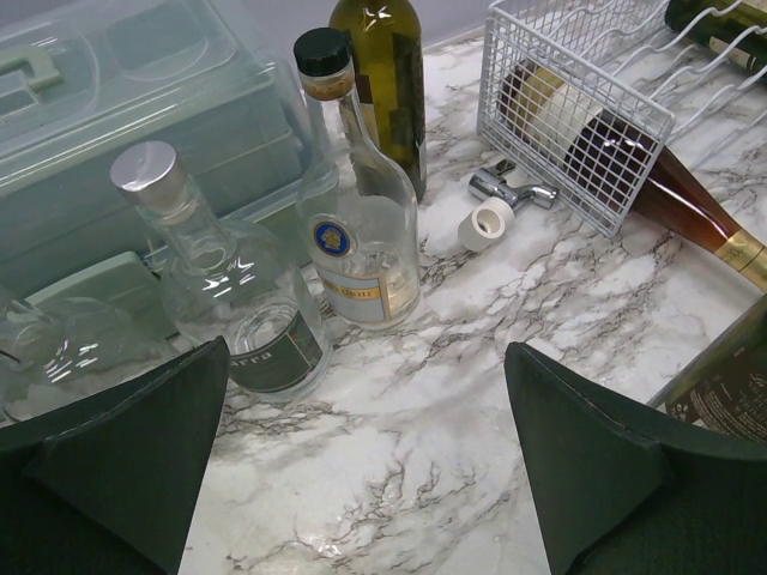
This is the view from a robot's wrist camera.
Query: To get the olive-green wine bottle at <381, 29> over to the silver cap at <148, 173>, would it have to move closer to the camera or farther from the camera?
Result: Closer.
Query: Horizontally in the image, is the black cap at <320, 50> on the left or the right of the silver cap at <148, 173>?
Result: Right.
Query: To place the silver cap at <148, 173> at the olive-green wine bottle, which direction across the image would it travel, left or right?
Result: Right.
Query: versus the black cap at <320, 50>, is the olive-green wine bottle farther or closer in camera depth?
Result: Farther.
Query: For moving the silver cap at <148, 173> to the black cap at <320, 50>, state the direction in the image: up or down.
Result: Up.
